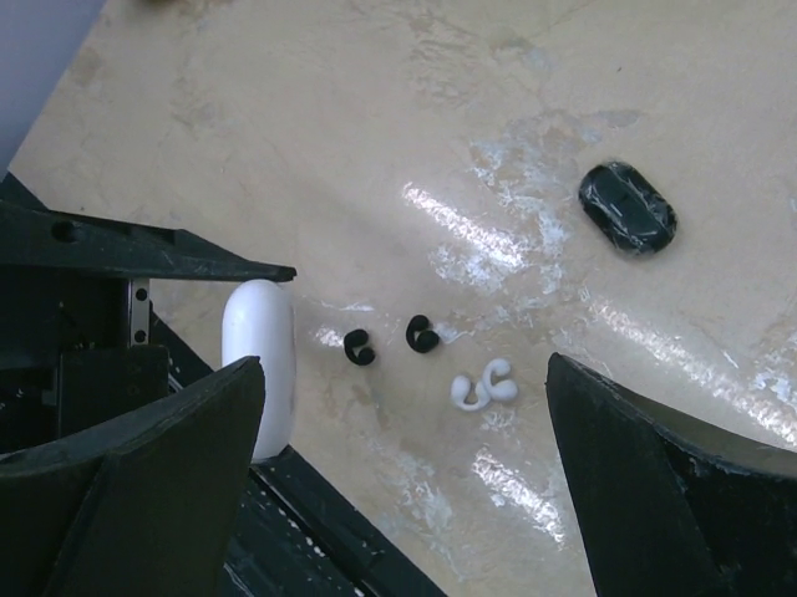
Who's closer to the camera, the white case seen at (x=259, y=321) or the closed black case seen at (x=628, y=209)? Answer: white case
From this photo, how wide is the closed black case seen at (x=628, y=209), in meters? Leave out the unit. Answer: 0.039
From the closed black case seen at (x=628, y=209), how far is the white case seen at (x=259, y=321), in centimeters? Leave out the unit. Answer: 23.0
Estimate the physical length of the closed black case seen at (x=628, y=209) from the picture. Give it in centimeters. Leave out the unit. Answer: 6.5
